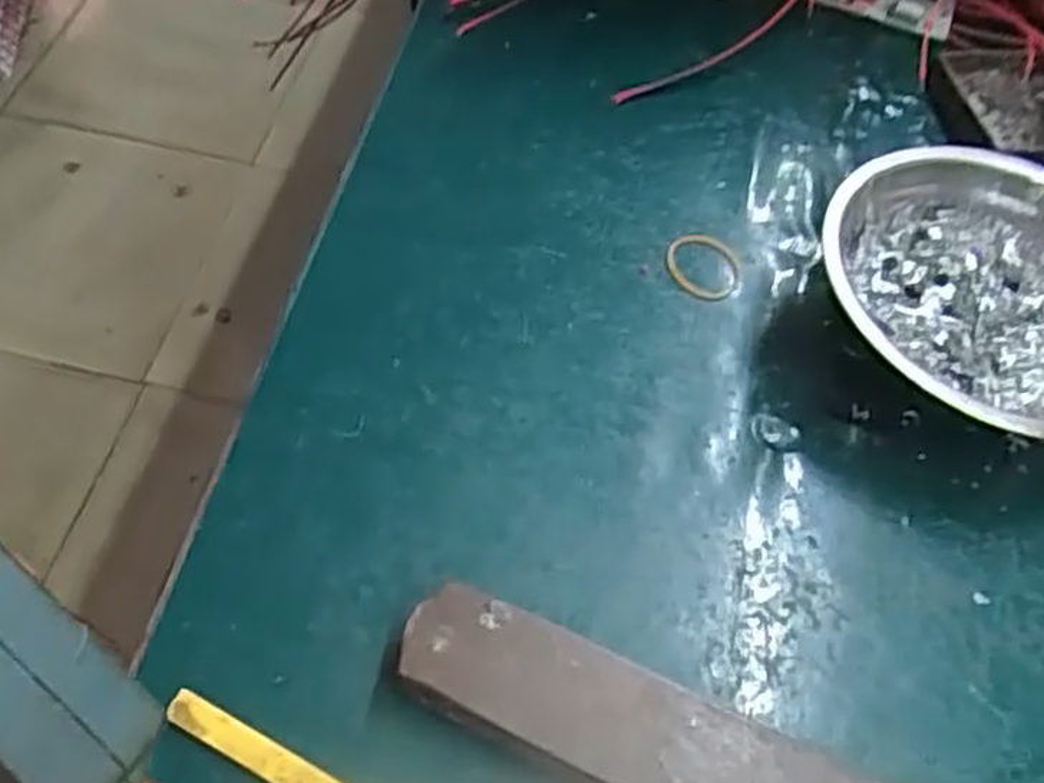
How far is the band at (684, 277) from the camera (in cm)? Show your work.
Endpoints: (664, 266), (739, 266)
True size ≈ 3.0 cm
Size in pixels = 739 − 664 = 75 px
Focal length ≈ 960 px
Depth = focal length × true size / size in pixels = 960 × 3.0 / 75 = 38.4 cm
